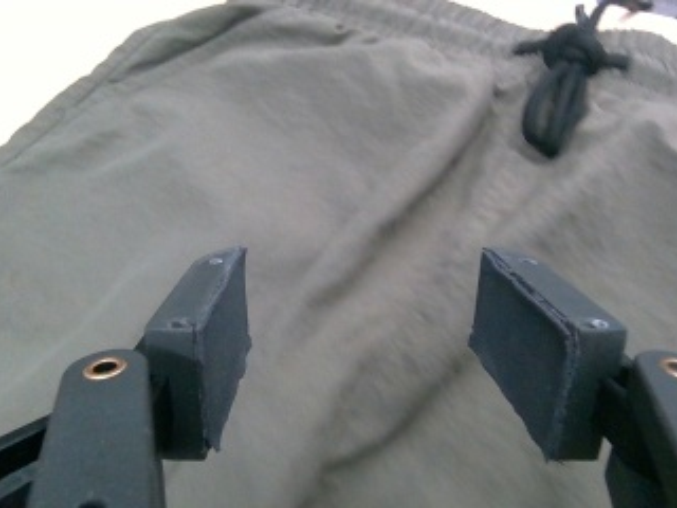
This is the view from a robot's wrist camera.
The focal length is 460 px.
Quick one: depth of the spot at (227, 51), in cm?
It's roughly 26.2 centimetres from the lens.

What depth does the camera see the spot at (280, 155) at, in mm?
Estimated at 229 millimetres.

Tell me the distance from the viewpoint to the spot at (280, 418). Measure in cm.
About 15.6 centimetres.

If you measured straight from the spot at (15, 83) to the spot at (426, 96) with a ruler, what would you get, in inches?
Just about 10.3 inches.

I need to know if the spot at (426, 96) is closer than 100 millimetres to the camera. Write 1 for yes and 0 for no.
0

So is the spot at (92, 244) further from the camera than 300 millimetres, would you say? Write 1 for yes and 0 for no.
0

